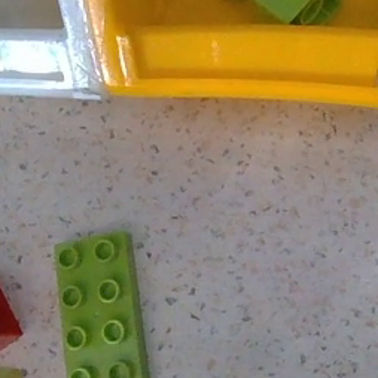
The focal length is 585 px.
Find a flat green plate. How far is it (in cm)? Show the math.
Pixel: (101, 314)
Opposite edges: (61, 320), (142, 310)
Apparent span = √((142 − 61)² + (320 − 310)²) = 82 px
Real span ≈ 3.3 cm
Depth = focal length × real span / apparent span = 585 × 3.3 / 82 = 23.5 cm
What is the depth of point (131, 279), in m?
0.236
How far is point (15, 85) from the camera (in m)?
0.241
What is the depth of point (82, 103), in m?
0.268
